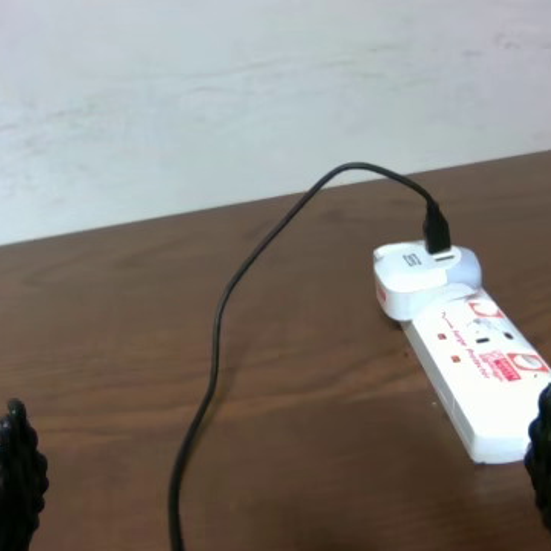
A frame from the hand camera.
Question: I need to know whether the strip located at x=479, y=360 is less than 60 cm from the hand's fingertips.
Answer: yep

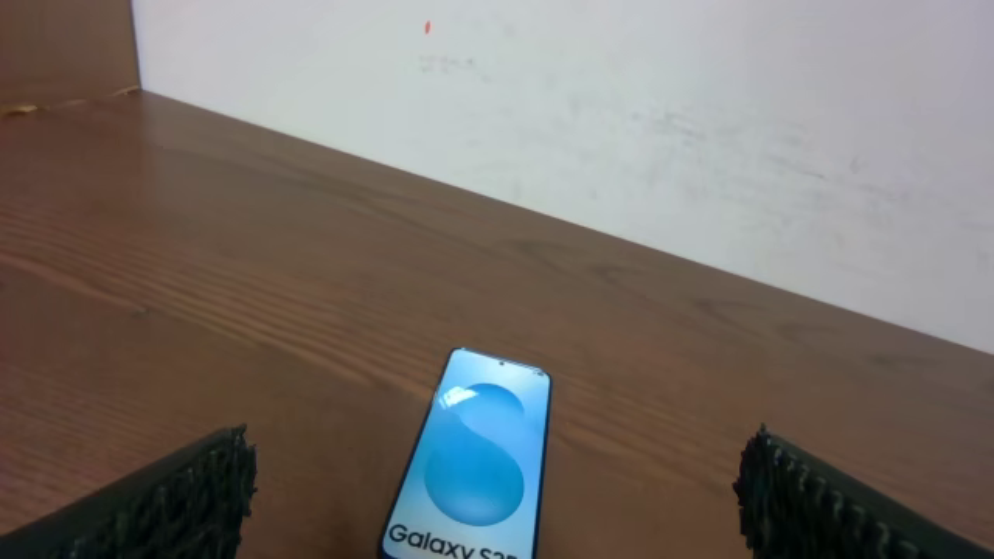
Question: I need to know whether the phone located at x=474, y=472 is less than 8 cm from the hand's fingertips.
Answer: nope

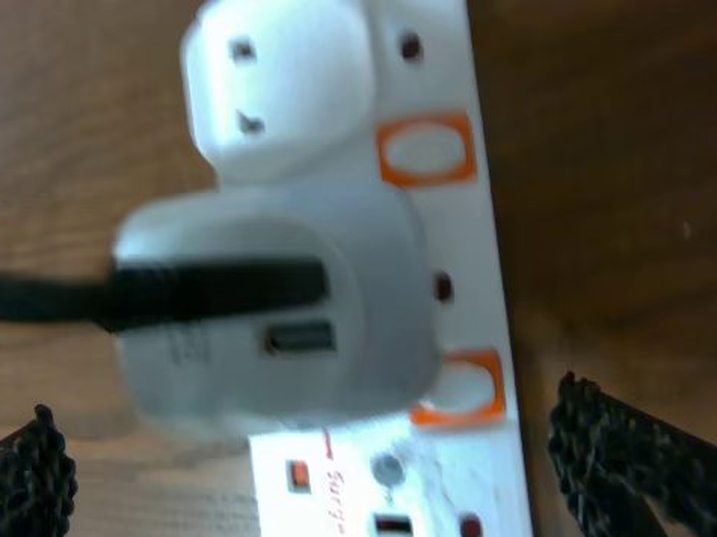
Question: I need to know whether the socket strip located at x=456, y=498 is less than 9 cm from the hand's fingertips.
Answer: yep

